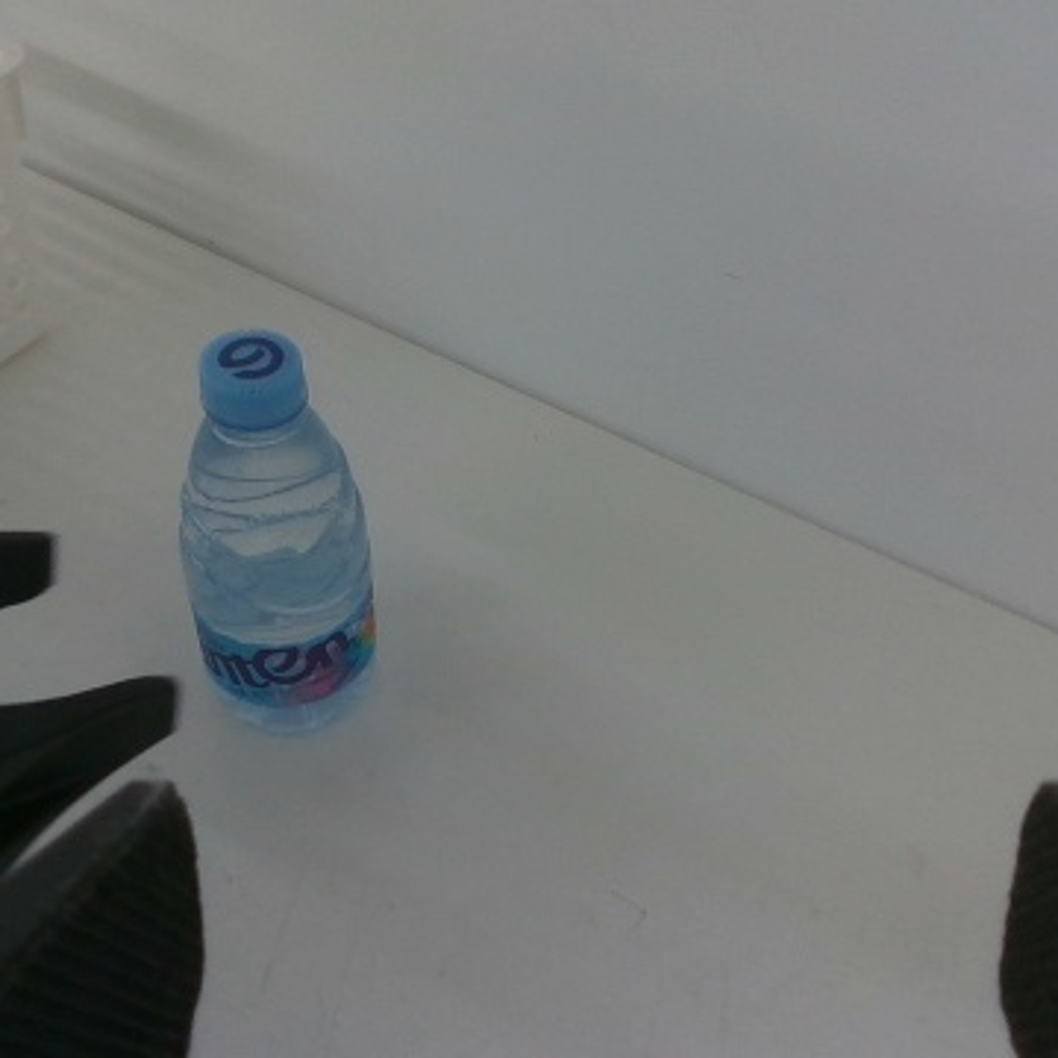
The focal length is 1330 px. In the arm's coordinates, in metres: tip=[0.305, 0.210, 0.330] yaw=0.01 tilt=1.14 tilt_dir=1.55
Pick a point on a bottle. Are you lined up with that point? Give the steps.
Bottle: pixel (274, 551)
Where the gripper would land if lowered straight down: below the image
Gap right in the image ≈ -0.077 m
Gap up in the image ≈ 0.242 m
Image right, in the arm's axes = (cos(yaw), sin(yaw)) = (cos(0.01), sin(0.01)) = (1.000, 0.010)
Image up, in the arm's axes = (-sin(yaw), cos(yaw)) = (-0.010, 1.000)
Move = gap right × image right + gap up × image up = -0.077 × (1.000, 0.010) + 0.242 × (-0.010, 1.000) = (-0.079, 0.241) m
Goal = tip + move = (0.305, 0.210) + (-0.079, 0.241) = (0.226, 0.451) m
Length of the move = √((-0.079)² + 0.241²) = 0.254 m
Lined up (within 0.02 m)? 0.254 ≥ 0.02, so no
